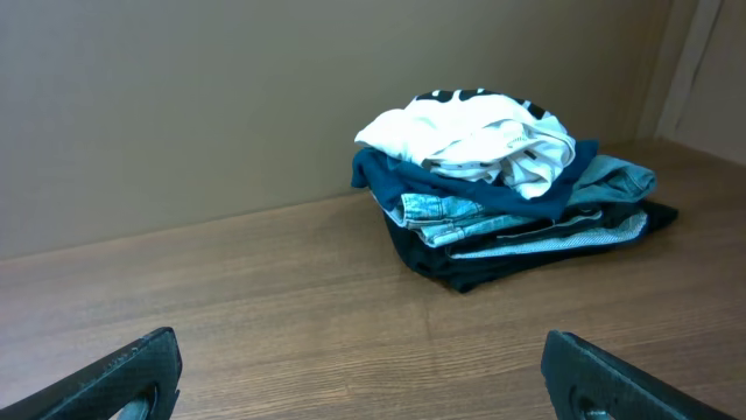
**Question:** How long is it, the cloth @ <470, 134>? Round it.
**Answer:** Approximately 8 in.

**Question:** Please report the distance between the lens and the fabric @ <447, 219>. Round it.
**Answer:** Approximately 16 in.

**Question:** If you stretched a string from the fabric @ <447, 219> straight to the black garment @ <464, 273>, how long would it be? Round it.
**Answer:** Approximately 2 in.

